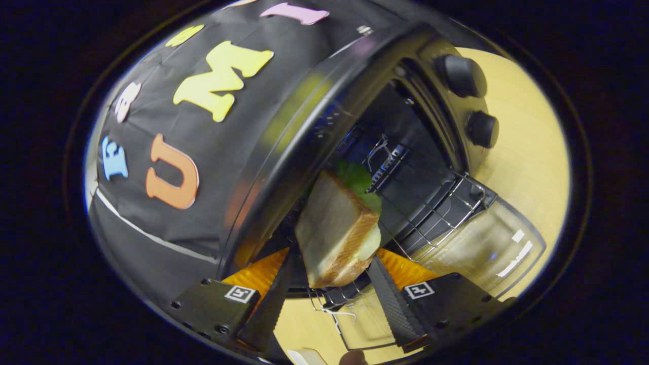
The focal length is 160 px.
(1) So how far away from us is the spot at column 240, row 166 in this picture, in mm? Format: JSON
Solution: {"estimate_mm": 512}
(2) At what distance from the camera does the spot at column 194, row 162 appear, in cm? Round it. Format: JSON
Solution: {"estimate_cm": 44}
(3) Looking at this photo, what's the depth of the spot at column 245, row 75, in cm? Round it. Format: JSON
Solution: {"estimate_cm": 38}
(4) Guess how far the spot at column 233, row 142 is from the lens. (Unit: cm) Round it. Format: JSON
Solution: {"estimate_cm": 47}
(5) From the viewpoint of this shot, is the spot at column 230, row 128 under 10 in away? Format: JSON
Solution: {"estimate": false}
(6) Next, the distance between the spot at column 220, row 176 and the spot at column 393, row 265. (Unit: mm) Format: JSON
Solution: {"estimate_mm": 602}
